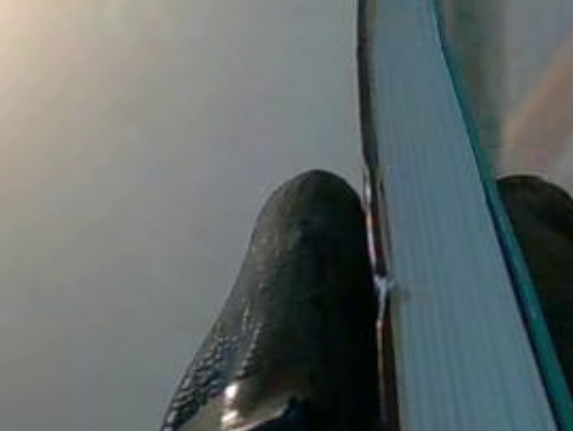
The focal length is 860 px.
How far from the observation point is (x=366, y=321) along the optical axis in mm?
69

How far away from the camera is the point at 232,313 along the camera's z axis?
0.074m

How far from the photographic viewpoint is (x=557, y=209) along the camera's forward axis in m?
0.080

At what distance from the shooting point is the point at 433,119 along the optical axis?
0.260 ft

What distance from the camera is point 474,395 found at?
0.062 meters

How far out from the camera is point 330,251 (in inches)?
2.97

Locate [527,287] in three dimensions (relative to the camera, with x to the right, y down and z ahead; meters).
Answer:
(0.019, 0.006, 0.066)

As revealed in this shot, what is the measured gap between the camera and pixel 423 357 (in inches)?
2.48

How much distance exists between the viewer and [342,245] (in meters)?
0.076

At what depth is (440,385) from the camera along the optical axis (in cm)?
6.2
